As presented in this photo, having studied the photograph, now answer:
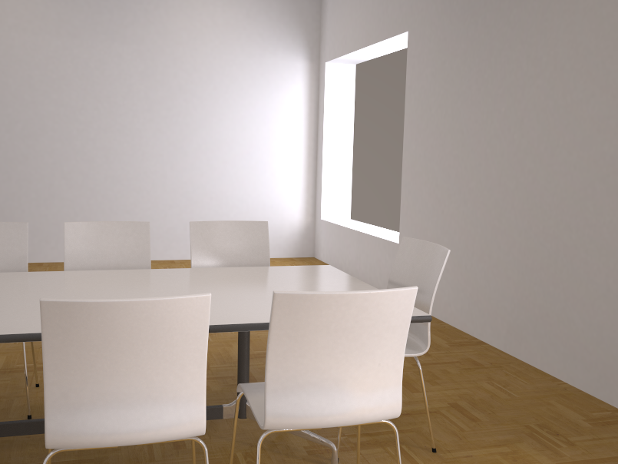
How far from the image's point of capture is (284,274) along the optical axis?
11.4 ft

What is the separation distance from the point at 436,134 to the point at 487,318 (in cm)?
163

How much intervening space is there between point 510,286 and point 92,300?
3484 mm

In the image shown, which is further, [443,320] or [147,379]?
[443,320]

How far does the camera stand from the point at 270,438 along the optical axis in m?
3.20

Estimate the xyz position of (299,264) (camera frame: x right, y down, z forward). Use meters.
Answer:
(-0.12, 0.40, 8.26)

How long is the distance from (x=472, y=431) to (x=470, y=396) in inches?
19.7

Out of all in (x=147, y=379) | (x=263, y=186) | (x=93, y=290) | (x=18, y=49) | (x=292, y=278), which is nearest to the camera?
(x=147, y=379)

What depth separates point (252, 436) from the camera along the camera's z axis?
3.21 meters

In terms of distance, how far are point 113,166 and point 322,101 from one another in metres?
2.67

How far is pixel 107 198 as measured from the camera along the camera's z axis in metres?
8.02

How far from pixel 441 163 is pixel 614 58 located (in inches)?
77.9

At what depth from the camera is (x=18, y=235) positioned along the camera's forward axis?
3679 mm

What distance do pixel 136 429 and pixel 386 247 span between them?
4867mm

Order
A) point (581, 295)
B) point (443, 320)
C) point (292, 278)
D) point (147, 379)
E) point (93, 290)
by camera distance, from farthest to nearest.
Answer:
point (443, 320) > point (581, 295) > point (292, 278) > point (93, 290) > point (147, 379)

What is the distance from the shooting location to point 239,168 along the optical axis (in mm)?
8450

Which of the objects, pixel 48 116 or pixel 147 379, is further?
pixel 48 116

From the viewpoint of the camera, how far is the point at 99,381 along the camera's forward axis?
196 cm

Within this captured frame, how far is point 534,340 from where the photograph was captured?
446cm

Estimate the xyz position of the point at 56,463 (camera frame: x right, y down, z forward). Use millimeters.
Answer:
(-1078, 988, 2863)

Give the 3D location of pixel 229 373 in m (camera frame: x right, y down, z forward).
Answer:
(-0.48, 0.86, 4.12)

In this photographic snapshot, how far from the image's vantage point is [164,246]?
27.2 feet

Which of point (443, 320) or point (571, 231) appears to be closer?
point (571, 231)
